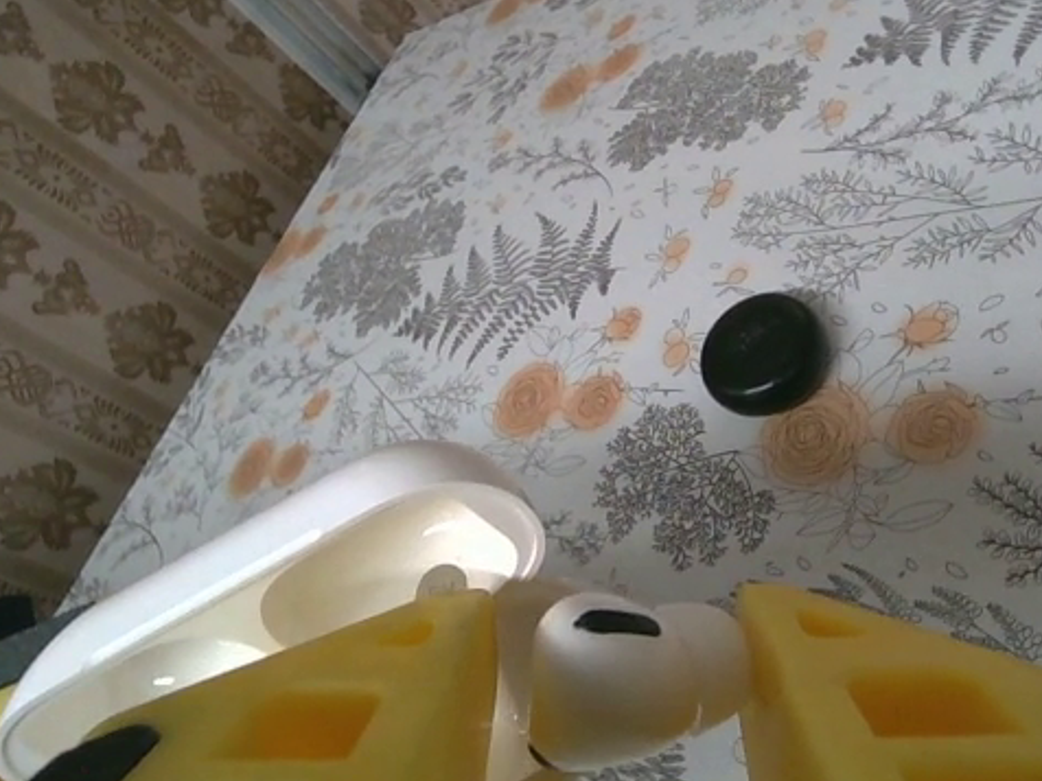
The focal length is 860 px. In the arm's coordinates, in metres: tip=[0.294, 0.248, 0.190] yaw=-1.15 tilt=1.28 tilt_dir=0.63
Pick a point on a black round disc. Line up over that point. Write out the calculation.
Black round disc: pixel (765, 357)
Spot straight below the gripper: (614, 626)
Offset right in the image ~ -0.034 m (measured in the arm's xy plane; from this camera angle, the point appears right of the landing spot)
Offset up in the image ~ 0.161 m
Image right, in the arm's axes = (cos(yaw), sin(yaw)) = (cos(-1.15), sin(-1.15)) = (0.408, -0.913)
Image up, in the arm's axes = (-sin(yaw), cos(yaw)) = (0.913, 0.408)
Move = offset right * image right + offset up * image up = -0.034 * (0.408, -0.913) + 0.161 * (0.913, 0.408) = (0.133, 0.097) m
Goal = tip + move = (0.294, 0.248) + (0.133, 0.097) = (0.427, 0.345) m
Distance to move = sqrt(0.133**2 + 0.097**2) = 0.165 m
Lined up before the move (within 0.02 m)? 0.165 >= 0.02, so no
